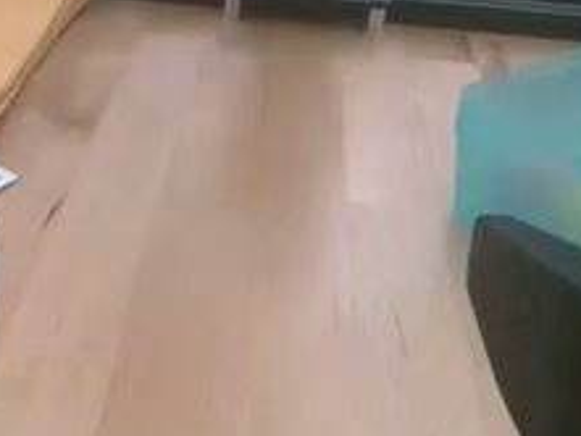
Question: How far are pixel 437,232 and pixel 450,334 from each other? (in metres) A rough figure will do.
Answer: 0.07 metres

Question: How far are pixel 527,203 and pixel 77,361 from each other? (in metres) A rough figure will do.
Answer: 0.21 metres

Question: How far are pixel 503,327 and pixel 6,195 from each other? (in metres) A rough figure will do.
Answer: 0.36 metres

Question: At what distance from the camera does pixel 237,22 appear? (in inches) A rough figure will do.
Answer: 25 inches

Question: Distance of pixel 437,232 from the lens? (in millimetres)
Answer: 442 millimetres

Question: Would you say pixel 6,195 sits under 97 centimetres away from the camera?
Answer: yes

